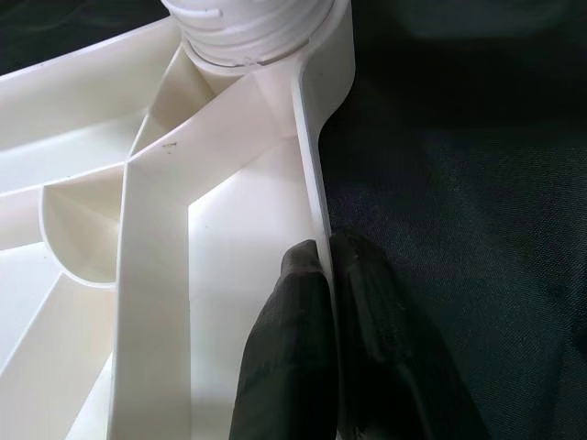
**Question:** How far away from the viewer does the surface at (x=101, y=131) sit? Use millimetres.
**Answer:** Around 196 millimetres

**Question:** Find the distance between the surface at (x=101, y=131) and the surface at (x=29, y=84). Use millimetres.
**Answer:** Around 36 millimetres

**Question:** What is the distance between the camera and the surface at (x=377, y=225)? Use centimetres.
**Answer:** Around 12.7 centimetres

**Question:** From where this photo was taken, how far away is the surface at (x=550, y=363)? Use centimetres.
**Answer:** Around 10.3 centimetres

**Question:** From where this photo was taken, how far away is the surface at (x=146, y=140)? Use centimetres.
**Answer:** Around 14.0 centimetres

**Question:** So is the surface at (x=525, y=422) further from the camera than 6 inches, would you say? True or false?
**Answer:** False

